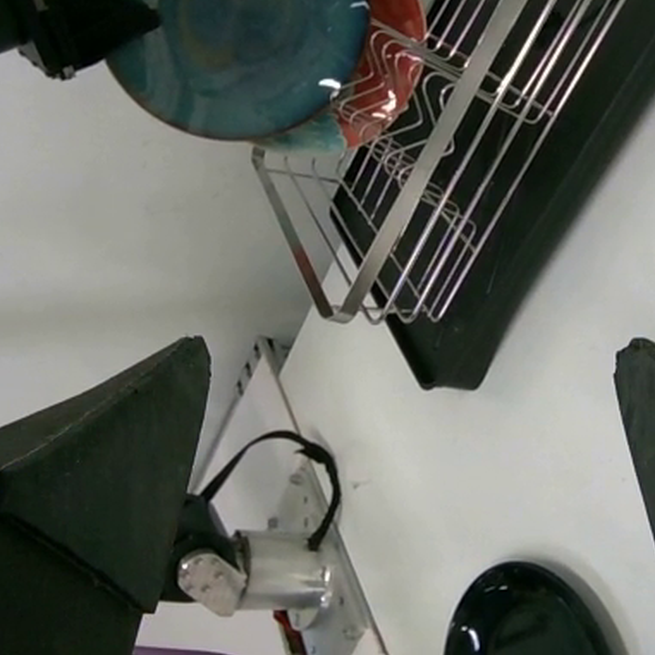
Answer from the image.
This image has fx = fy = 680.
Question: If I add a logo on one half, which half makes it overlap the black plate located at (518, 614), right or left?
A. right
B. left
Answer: A

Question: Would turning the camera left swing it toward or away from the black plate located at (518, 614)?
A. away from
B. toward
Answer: A

